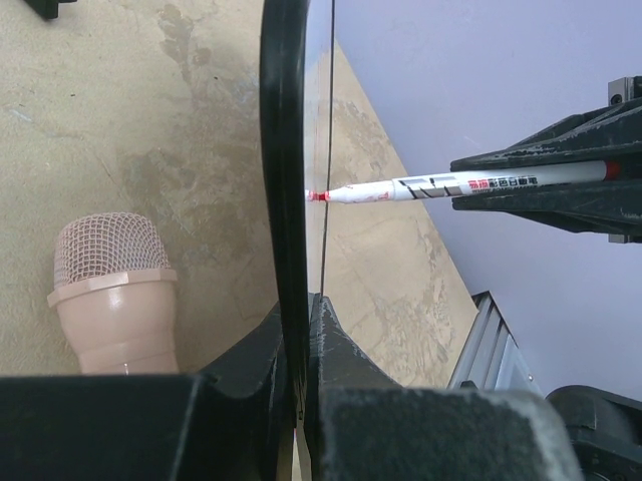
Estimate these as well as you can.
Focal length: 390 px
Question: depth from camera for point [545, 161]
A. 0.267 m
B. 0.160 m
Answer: B. 0.160 m

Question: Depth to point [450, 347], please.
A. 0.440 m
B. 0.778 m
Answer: A. 0.440 m

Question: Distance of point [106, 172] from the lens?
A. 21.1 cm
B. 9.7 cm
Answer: A. 21.1 cm

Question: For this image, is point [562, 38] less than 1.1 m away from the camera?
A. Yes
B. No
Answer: A. Yes

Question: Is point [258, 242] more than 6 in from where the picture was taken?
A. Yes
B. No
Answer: A. Yes

